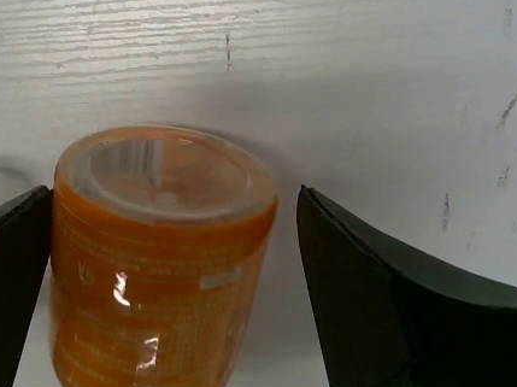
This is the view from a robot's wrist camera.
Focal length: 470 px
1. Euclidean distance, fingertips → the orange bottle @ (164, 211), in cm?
Close to 3cm.
